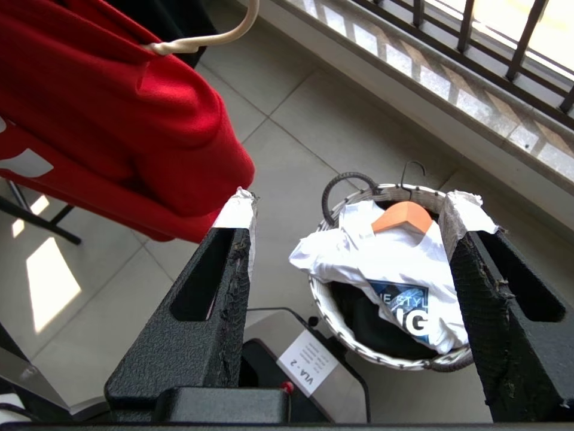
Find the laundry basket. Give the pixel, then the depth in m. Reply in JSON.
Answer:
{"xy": [394, 192], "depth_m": 0.718}

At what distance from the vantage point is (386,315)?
24.06 inches

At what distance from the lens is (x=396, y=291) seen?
0.612m

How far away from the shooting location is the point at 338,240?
68.9cm

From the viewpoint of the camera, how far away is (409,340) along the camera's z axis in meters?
0.602

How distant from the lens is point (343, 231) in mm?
694

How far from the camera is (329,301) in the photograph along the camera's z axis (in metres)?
0.680

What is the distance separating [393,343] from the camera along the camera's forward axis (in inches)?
24.07
